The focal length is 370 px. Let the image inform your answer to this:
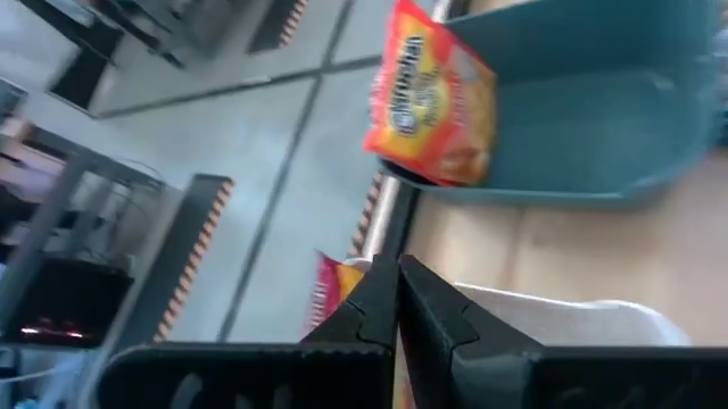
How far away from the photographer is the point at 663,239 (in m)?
0.236

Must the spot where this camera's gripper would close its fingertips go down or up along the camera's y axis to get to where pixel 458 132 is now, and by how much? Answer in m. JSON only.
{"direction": "up", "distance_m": 0.078}

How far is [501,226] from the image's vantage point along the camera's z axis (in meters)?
0.298

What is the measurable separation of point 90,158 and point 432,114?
2.771 m

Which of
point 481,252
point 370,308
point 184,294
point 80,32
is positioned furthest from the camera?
point 80,32

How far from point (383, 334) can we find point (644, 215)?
0.862 ft

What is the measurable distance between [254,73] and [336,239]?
5.421 feet

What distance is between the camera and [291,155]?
194.9 centimetres

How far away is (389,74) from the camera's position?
0.286 meters

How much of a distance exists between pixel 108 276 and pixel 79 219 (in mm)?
1022

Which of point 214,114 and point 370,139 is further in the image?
point 214,114

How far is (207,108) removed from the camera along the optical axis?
9.110 feet

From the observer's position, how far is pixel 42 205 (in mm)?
2110

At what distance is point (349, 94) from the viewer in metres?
1.882

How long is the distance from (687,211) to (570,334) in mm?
112

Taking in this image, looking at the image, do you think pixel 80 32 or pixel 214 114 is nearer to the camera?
pixel 214 114

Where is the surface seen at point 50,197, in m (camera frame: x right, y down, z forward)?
(-1.853, -0.062, 2.137)

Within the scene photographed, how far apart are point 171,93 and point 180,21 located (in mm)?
625

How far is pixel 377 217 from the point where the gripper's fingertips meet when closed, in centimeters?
24.7

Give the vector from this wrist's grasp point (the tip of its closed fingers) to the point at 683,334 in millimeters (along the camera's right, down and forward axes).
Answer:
(163, 50, 89)

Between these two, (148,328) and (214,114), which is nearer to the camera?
(148,328)

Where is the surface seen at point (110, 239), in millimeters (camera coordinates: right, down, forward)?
(-1937, 239, 2767)

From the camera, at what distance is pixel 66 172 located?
220.1 centimetres

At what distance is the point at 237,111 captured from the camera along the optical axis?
249.8 cm

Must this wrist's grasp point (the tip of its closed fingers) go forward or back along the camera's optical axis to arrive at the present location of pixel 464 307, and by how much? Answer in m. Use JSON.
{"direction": "back", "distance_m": 0.038}

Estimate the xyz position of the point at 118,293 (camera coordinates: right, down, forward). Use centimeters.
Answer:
(-155.2, 54.0, 228.7)

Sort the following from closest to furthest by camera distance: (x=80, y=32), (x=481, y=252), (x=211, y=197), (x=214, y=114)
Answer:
(x=481, y=252) → (x=211, y=197) → (x=214, y=114) → (x=80, y=32)
